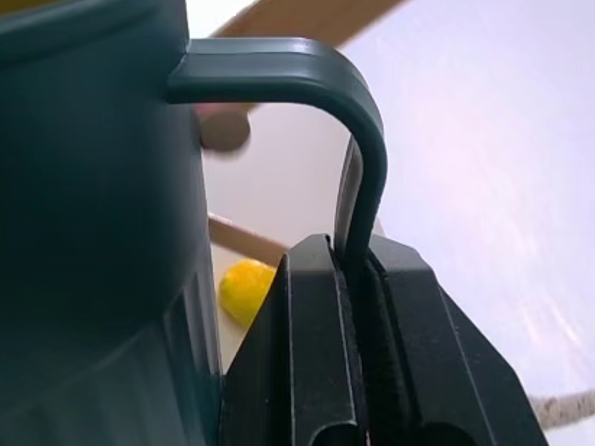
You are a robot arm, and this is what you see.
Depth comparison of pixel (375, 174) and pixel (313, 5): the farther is pixel (313, 5).
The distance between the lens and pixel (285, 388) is 2.5 inches.
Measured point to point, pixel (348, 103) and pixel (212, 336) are 2.1 inches apart.
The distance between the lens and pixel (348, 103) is 2.8 inches.
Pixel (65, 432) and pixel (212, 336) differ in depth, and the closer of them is pixel (65, 432).
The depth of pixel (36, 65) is 2.2 inches.
